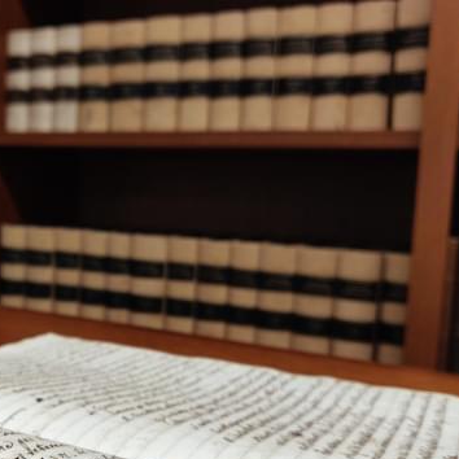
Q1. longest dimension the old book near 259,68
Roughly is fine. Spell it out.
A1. Twenty-four centimetres

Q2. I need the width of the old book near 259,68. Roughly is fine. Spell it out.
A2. Six centimetres

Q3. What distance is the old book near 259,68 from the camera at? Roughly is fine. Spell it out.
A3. Two hundred thirty centimetres

